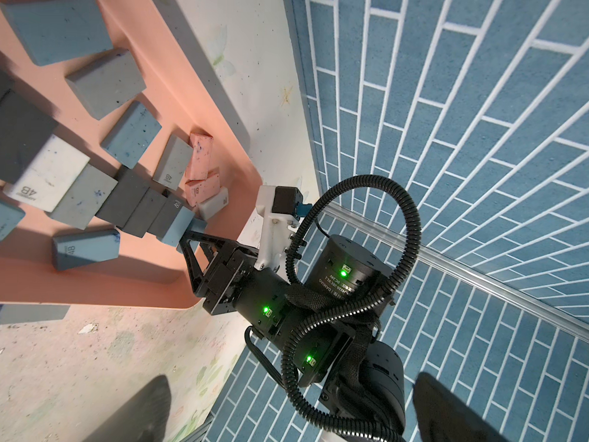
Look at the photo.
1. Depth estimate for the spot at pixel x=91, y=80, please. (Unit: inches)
6.5 inches.
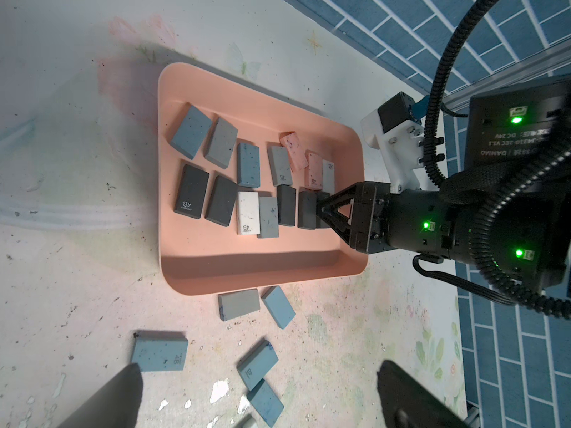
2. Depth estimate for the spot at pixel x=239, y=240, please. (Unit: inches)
10.4 inches.
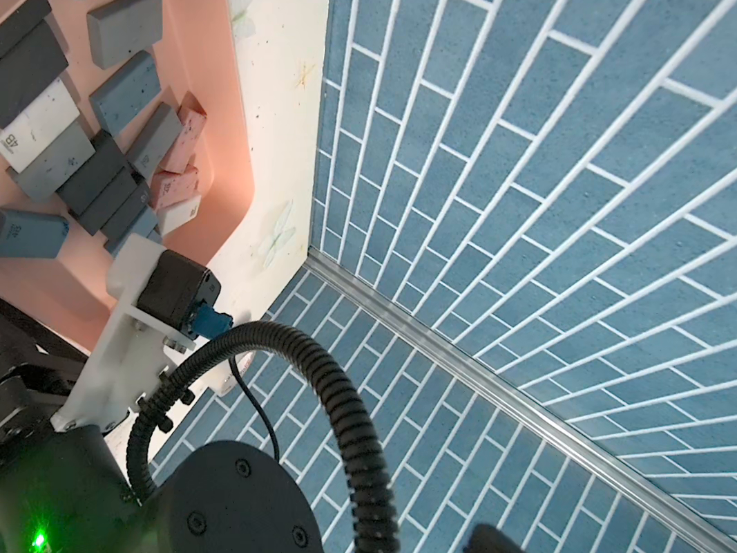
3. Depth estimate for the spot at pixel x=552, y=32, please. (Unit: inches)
16.1 inches.
